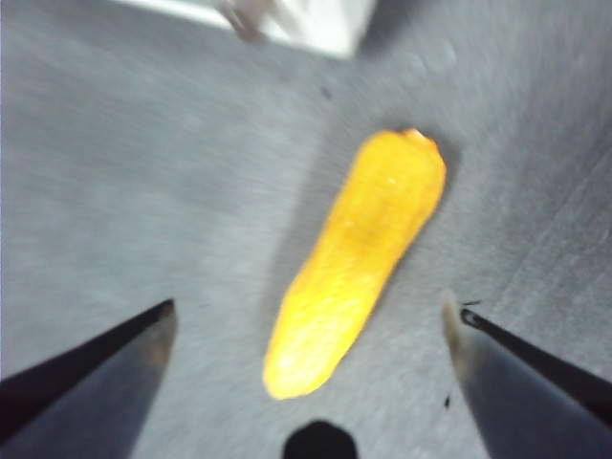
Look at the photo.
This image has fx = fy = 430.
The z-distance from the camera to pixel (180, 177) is 0.239 m.
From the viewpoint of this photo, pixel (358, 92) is 0.224 m away.
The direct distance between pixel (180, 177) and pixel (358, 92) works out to 0.107 m.
